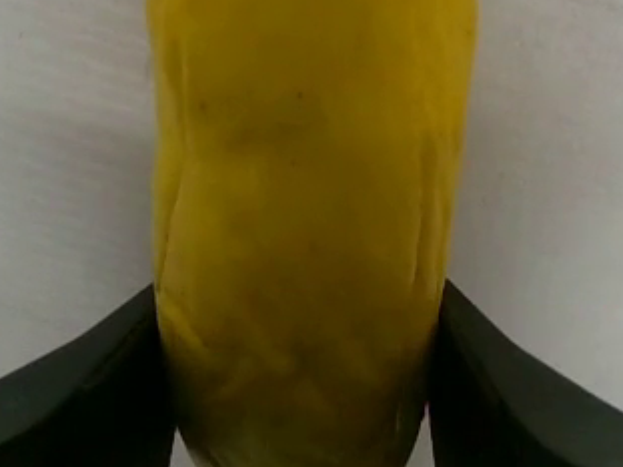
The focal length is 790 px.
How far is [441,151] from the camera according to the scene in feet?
0.34

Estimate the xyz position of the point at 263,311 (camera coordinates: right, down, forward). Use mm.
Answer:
(-6, 10, 104)

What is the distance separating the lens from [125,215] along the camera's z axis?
0.15 metres

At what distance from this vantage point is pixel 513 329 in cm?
15.8

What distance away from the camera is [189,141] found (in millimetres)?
98

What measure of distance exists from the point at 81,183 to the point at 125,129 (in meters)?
0.01

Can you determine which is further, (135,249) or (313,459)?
(135,249)

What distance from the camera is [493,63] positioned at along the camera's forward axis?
13.2 centimetres

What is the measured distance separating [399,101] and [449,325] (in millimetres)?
38

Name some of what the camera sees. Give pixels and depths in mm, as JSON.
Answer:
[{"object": "yellow banana-like fruit", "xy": [309, 111], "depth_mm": 94}]

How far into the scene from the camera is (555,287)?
15.3cm

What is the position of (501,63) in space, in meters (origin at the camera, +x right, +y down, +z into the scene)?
(0.033, -0.029, 0.132)

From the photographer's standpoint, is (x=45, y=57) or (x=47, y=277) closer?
(x=45, y=57)

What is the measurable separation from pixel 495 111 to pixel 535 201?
2.0 centimetres

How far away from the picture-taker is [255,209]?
0.325 ft

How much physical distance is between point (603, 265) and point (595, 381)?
1.13 inches

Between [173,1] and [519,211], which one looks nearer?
[173,1]

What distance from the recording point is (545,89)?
0.13m
